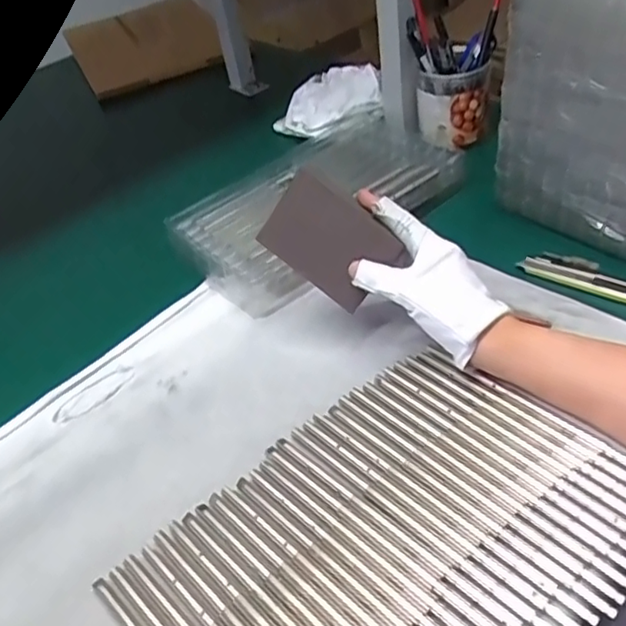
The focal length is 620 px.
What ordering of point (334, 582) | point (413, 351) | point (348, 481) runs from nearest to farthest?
point (334, 582)
point (348, 481)
point (413, 351)

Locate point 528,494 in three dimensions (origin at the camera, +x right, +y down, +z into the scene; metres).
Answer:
(0.132, 0.111, 0.376)

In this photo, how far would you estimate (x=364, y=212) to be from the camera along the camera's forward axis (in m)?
0.457

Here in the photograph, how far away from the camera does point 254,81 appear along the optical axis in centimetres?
86.1

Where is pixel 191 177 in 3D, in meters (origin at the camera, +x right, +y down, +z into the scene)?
(-0.178, -0.199, 0.903)

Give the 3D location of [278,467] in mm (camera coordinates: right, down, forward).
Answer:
(-24, 106, 422)

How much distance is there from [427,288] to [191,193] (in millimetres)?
562

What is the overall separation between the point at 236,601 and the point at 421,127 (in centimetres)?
52.3

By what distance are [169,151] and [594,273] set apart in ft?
2.158

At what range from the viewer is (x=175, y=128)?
3.037ft

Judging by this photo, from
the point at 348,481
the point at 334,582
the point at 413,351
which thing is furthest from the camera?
the point at 413,351

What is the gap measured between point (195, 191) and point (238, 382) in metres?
0.492

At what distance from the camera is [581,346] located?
40.5 cm

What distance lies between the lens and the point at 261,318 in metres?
0.542

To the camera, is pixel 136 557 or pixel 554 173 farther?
pixel 554 173

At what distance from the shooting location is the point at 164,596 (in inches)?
14.51

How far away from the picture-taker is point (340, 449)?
424 mm

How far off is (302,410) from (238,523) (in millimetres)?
100

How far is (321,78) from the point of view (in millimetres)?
765

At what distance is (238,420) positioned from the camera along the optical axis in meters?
0.464

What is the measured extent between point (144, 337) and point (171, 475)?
162 millimetres

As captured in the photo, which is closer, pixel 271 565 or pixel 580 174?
pixel 271 565

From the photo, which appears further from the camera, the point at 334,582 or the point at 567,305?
the point at 567,305
